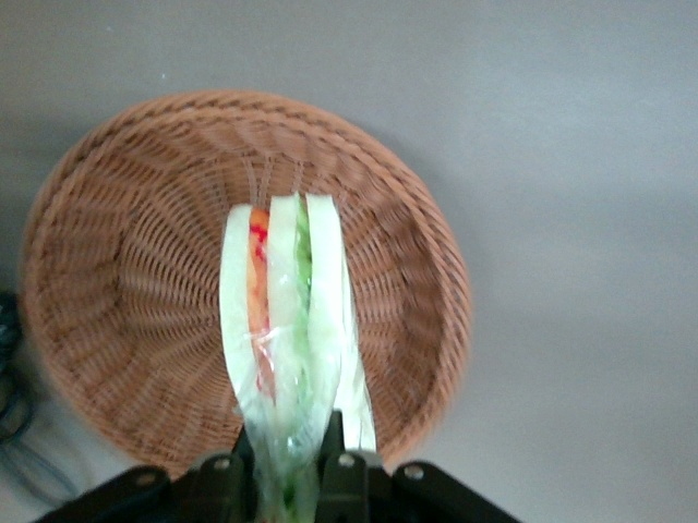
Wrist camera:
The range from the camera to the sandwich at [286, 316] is 14 cm.
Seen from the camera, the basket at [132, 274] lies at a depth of 31 cm.
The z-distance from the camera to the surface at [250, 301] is 14 cm.
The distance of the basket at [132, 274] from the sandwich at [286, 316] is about 22 cm.
